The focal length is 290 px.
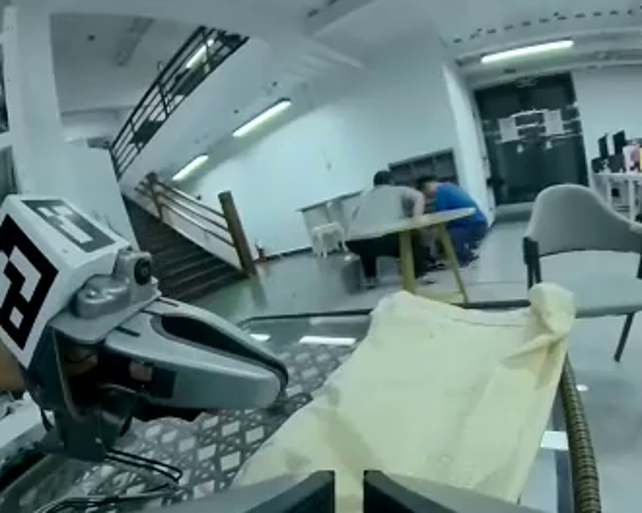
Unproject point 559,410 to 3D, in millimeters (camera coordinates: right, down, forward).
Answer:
(207, 123, 183)

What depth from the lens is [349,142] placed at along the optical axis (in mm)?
4235

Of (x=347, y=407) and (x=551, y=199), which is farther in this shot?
(x=551, y=199)

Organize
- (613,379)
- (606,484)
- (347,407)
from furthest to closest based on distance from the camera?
(613,379) > (606,484) > (347,407)

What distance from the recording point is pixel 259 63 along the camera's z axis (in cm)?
362.1

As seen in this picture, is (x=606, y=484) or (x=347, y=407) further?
(x=606, y=484)

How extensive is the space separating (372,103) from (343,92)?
492mm

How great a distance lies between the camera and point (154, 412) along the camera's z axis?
0.16 metres

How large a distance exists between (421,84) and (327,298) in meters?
3.01

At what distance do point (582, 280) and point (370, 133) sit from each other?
364.7 cm

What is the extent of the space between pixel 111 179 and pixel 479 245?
15.113 ft

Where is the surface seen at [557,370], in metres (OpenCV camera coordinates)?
(0.217, 0.093, 0.207)

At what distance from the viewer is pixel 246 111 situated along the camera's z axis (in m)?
4.81

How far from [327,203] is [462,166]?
72.81 inches

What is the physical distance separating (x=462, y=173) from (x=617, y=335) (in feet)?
9.12

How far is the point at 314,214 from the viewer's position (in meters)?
4.43

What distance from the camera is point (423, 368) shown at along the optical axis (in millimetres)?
277

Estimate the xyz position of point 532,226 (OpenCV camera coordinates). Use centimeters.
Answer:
(79.2, -15.1, 99.0)

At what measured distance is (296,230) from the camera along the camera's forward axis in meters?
4.95

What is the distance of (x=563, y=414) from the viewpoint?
17.6 cm

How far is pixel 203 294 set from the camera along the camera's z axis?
12.388 feet

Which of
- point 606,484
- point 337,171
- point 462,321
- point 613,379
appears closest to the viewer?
point 462,321

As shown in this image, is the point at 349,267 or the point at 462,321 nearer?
the point at 462,321
